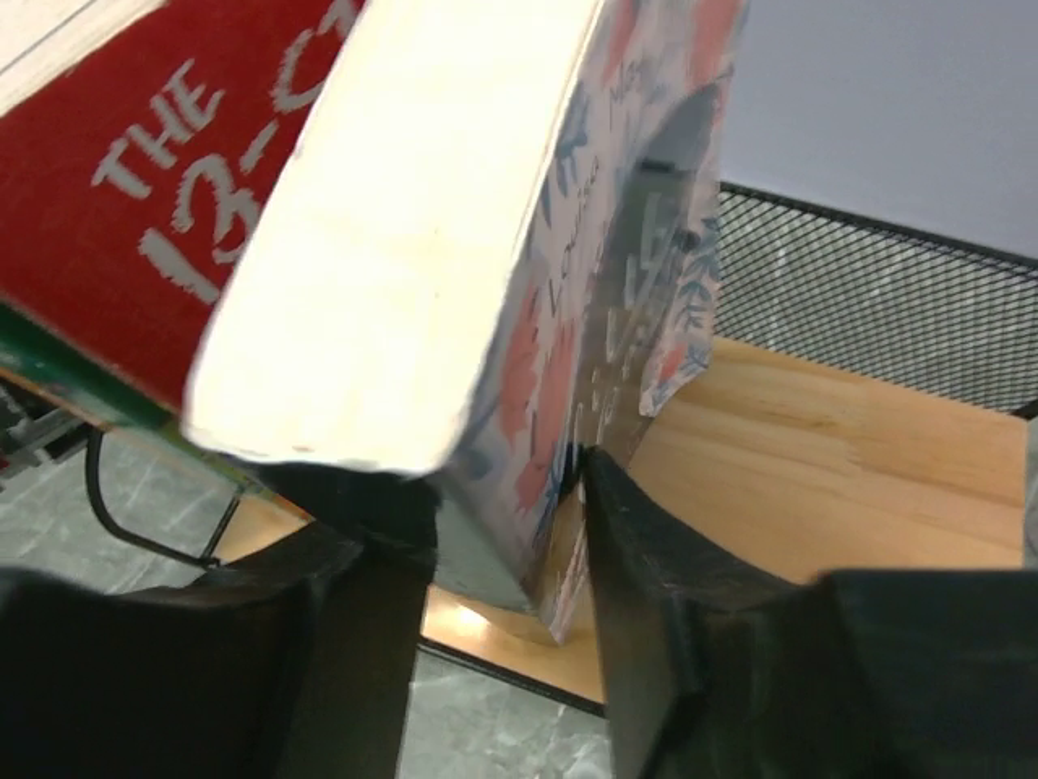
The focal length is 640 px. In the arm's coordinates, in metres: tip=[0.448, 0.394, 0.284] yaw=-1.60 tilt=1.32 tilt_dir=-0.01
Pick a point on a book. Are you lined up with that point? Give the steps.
Book: pixel (471, 296)
Spot straight below the gripper: (508, 465)
Error right in the image ≈ 0.005 m (as if seen from straight overhead; perspective puts the point's pixel left of the landing spot)
Error up in the image ≈ -0.014 m (as if seen from straight overhead; perspective puts the point's pixel above the landing spot)
Image right, in the arm's axes = (cos(yaw), sin(yaw)) = (cos(-1.60), sin(-1.60)) = (-0.029, -1.000)
Image up, in the arm's axes = (-sin(yaw), cos(yaw)) = (1.000, -0.029)
Move = error right × image right + error up × image up = 0.005 × (-0.029, -1.000) + (-0.014) × (1.000, -0.029) = (-0.014, -0.005) m
New position = tip + move = (0.448, 0.394) + (-0.014, -0.005) = (0.434, 0.389) m
Length of the move = √((-0.014)² + (-0.005)²) = 0.015 m
Lined up (within 0.02 m)? 0.015 < 0.02, so yes
